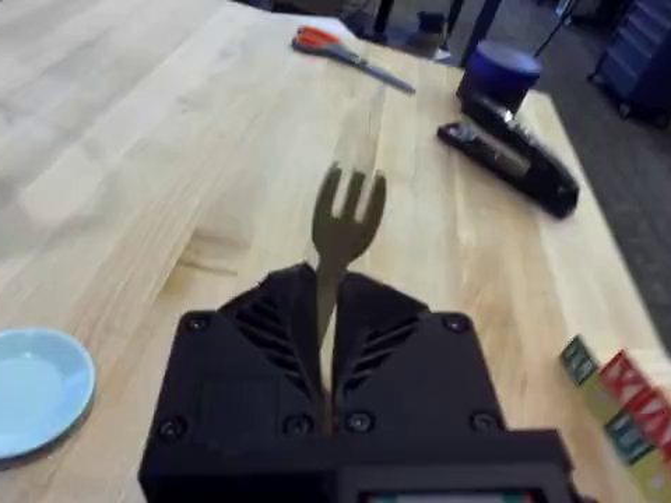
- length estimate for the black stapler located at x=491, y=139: 158 mm
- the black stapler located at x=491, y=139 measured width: 54 mm
